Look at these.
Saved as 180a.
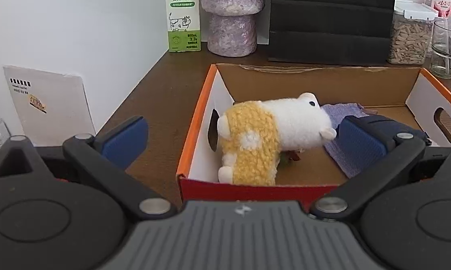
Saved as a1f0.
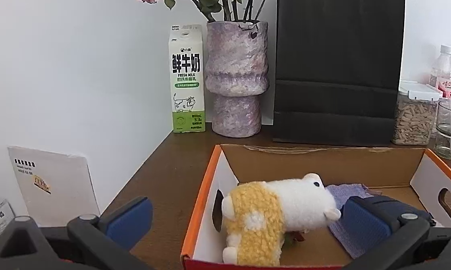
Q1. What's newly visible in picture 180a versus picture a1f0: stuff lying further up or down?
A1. Down

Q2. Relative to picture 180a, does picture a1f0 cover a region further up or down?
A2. Up

